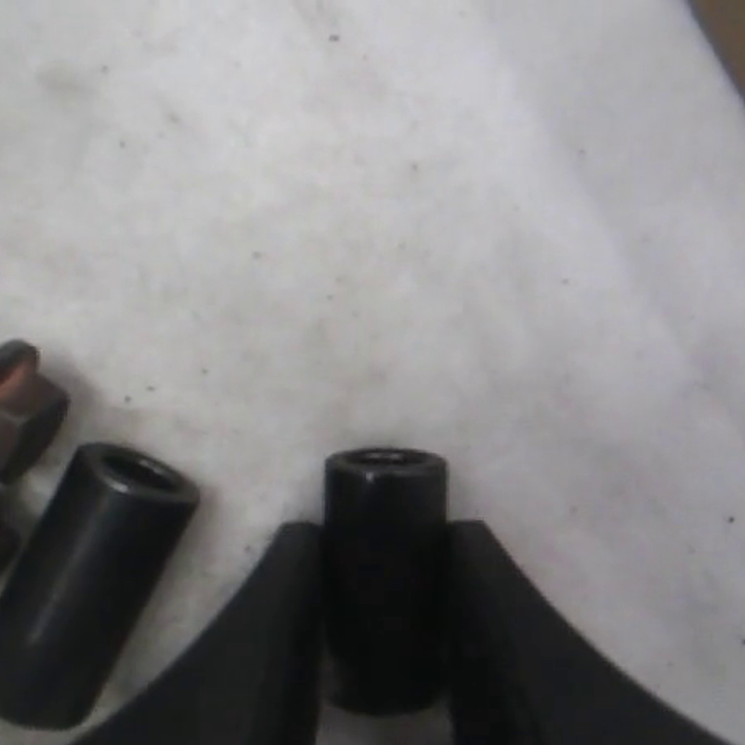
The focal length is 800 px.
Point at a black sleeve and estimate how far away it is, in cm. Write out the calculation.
Position in the image: (384, 493)
Endpoints: (384, 448), (384, 714)
Size in pixels = 714 − 448 = 266 px
True size ≈ 3.5 cm
Distance from the camera = focal length × true size ÷ size in pixels = 800 × 3.5 ÷ 266 = 10.5 cm
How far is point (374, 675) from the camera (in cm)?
10.7
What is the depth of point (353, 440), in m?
0.125
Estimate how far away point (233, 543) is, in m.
0.123
